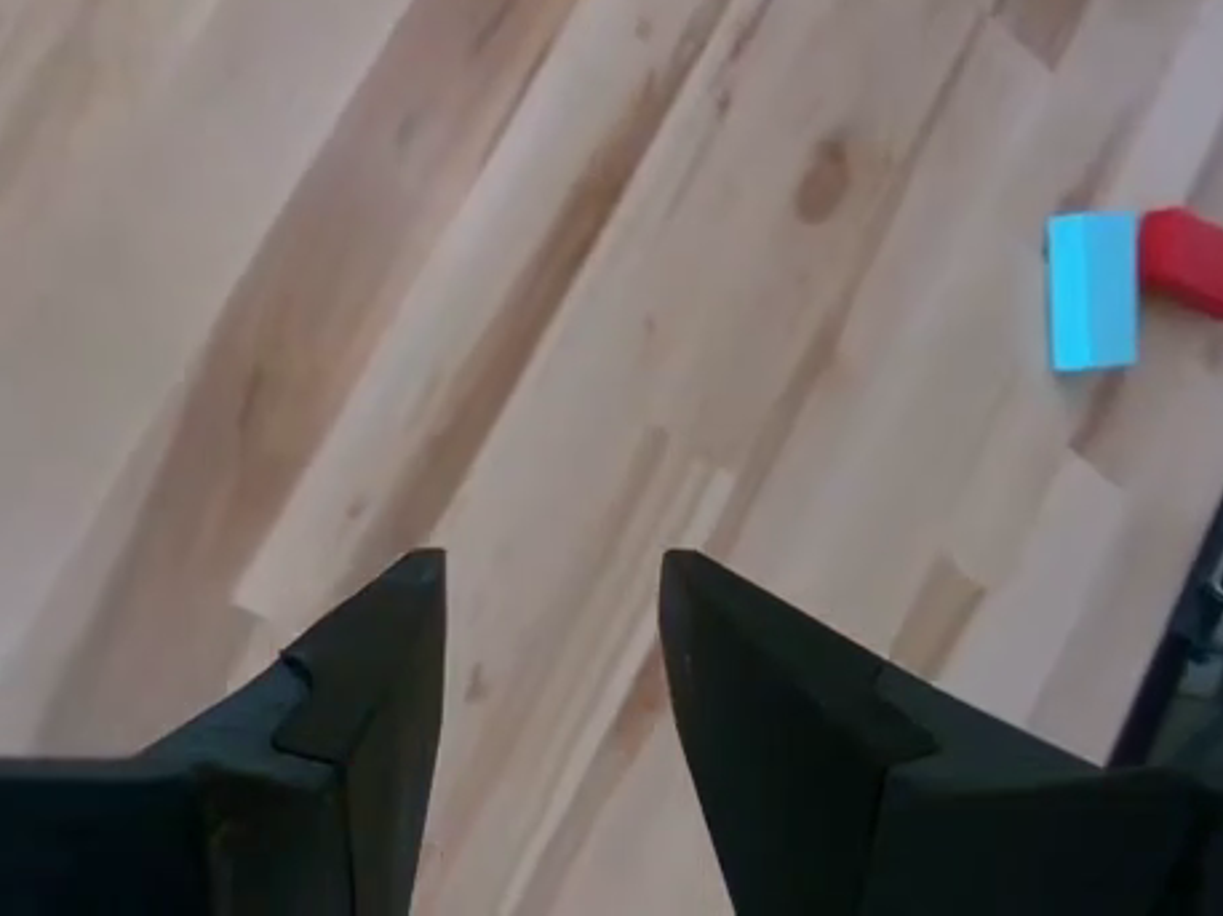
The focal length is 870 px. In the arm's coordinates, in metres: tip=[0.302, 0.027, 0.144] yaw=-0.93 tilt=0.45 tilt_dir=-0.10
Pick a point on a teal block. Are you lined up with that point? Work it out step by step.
Teal block: at (1090, 236)
Going straight down, the gripper lands at: (362, 496)
Gap right in the image ≈ 0.276 m
Gap up in the image ≈ 0.092 m
Image right, in the arm's axes = (cos(yaw), sin(yaw)) = (cos(-0.93), sin(-0.93)) = (0.598, -0.802)
Image up, in the arm's axes = (-sin(yaw), cos(yaw)) = (0.802, 0.598)
Move = gap right × image right + gap up × image up = 0.276 × (0.598, -0.802) + 0.092 × (0.802, 0.598) = (0.239, -0.166) m
Target = tip + move = (0.302, 0.027) + (0.239, -0.166) = (0.541, -0.139) m
Distance to move = √(0.239² + (-0.166)²) = 0.291 m
Lined up (within 0.02 m)? 0.291 ≥ 0.02, so no
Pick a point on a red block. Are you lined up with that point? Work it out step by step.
Red block: at (1205, 263)
Going straight down, the gripper lands at: (362, 496)
Gap right in the image ≈ 0.338 m
Gap up in the image ≈ 0.085 m
Image right, in the arm's axes = (cos(yaw), sin(yaw)) = (cos(-0.93), sin(-0.93)) = (0.598, -0.802)
Image up, in the arm's axes = (-sin(yaw), cos(yaw)) = (0.802, 0.598)
Move = gap right × image right + gap up × image up = 0.338 × (0.598, -0.802) + 0.085 × (0.802, 0.598) = (0.270, -0.220) m
Target = tip + move = (0.302, 0.027) + (0.270, -0.220) = (0.572, -0.193) m
Distance to move = √(0.270² + (-0.220)²) = 0.348 m
Lined up (within 0.02 m)? 0.348 ≥ 0.02, so no
